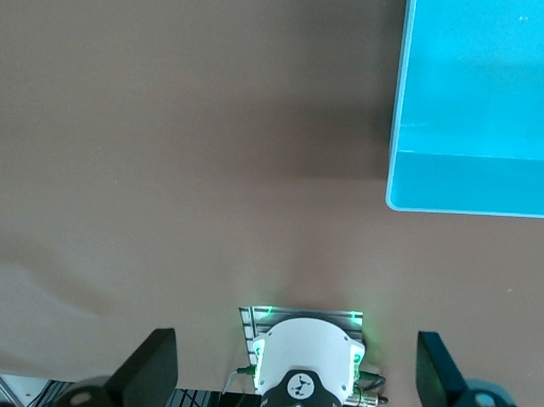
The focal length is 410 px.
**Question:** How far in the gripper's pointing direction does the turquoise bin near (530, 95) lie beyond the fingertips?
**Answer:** 276 mm

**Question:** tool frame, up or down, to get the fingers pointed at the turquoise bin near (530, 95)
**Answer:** up

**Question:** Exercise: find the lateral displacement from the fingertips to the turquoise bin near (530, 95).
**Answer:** right: 225 mm

